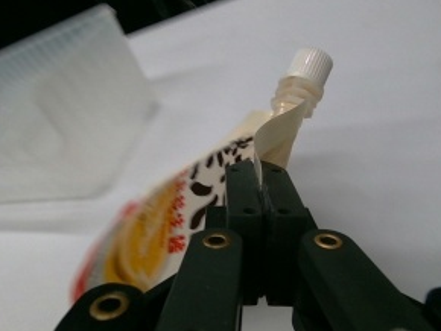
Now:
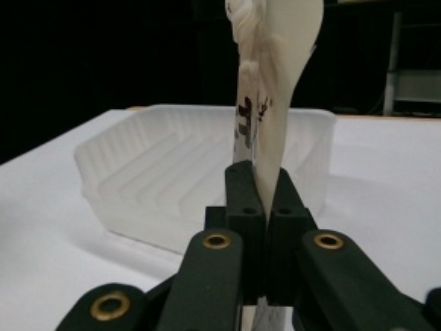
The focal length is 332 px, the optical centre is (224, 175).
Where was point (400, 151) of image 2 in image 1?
[240, 24]
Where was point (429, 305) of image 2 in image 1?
on the gripper
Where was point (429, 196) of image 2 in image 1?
[252, 60]
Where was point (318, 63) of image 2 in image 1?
out of view
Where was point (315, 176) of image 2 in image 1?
[104, 79]
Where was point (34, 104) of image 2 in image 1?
out of view
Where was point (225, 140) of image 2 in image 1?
[49, 75]
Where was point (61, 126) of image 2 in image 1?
out of view
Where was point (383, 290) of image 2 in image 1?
on the gripper
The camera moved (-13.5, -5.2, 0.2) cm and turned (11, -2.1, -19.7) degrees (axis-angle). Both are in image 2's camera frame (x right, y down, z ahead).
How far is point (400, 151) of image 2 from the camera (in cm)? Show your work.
In image 1: (240, 24)
Lens distortion: small
With the camera's turn undone = (240, 24) rotated by (-11, 2.1, 19.7) degrees = (287, 109)
Disparity in x = 287 − 400 = -113 px
Pixels from centre = 287 − 224 = 63 px
Depth = (focal length × move right − pixels from centre × move ahead) / disparity = (332 × (-13.5) − 63 × 0.2) / (-113) = (-4482 − 12.6) / (-113) = -4494.6 / (-113) = 39.8 cm
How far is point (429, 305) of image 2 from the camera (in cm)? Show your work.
In image 1: it moves with the camera, so can't triangulate
Estimated depth ≈ 5.8 cm
